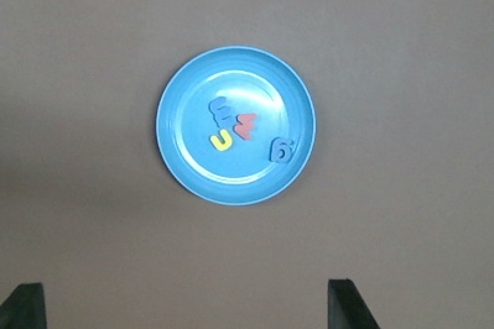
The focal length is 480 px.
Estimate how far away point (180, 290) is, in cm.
62.1
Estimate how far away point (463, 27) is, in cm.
62.4
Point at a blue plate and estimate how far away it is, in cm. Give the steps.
Location: (237, 114)
Endpoints: (156, 126), (315, 126)
Span in pixels = 315 - 156 = 159 px
True span: about 19.6 cm
Depth = focal length * true span / span in pixels = 480 * 19.6 / 159 = 59.2 cm
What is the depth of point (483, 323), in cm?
64.6
